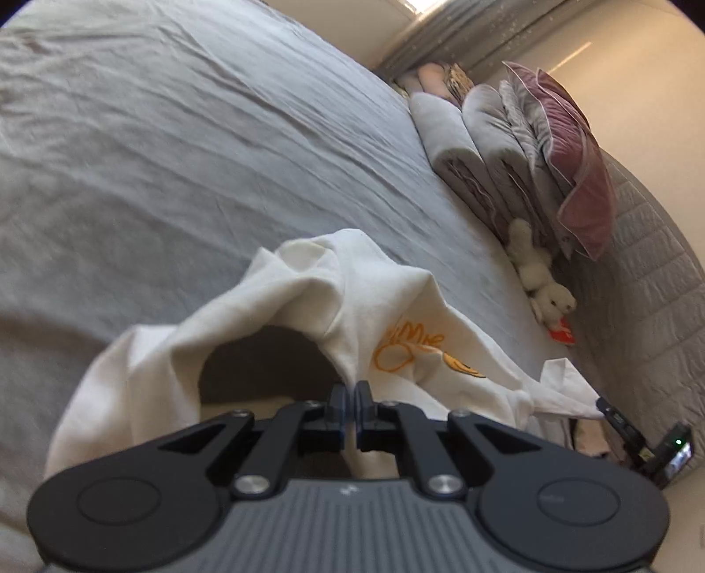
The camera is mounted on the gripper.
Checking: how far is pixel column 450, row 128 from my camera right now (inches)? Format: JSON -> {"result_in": 32.6}
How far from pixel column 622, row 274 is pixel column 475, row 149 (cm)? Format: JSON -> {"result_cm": 67.7}
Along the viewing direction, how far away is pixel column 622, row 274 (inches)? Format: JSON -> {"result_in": 33.0}
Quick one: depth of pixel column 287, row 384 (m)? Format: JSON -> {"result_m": 0.203}
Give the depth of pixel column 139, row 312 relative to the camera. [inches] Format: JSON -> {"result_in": 6.4}
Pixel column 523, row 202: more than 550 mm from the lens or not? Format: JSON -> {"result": true}
